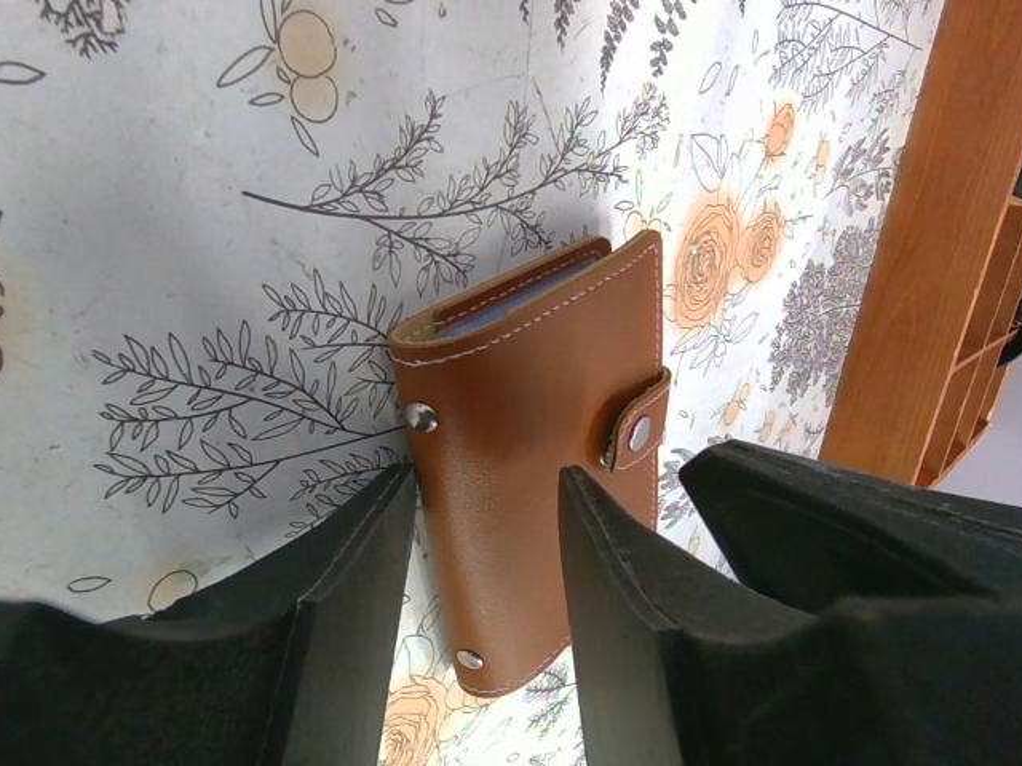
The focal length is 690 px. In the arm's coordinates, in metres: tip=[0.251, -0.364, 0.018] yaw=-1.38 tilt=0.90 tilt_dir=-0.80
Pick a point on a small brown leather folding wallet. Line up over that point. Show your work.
Small brown leather folding wallet: at (532, 374)
Where the gripper would land: (485, 476)
Offset right in the image ≈ 0.008 m
Offset up in the image ≈ 0.023 m
Image right, in the arm's axes = (cos(yaw), sin(yaw)) = (cos(-1.38), sin(-1.38)) = (0.190, -0.982)
Image up, in the arm's axes = (-sin(yaw), cos(yaw)) = (0.982, 0.190)
Move = offset right * image right + offset up * image up = 0.008 * (0.190, -0.982) + 0.023 * (0.982, 0.190) = (0.024, -0.003) m
Goal = tip + move = (0.251, -0.364) + (0.024, -0.003) = (0.275, -0.367) m
Length of the move = sqrt(0.024^2 + (-0.003)^2) = 0.024 m
Lined up before the move (within 0.02 m)? 0.024 >= 0.02, so no
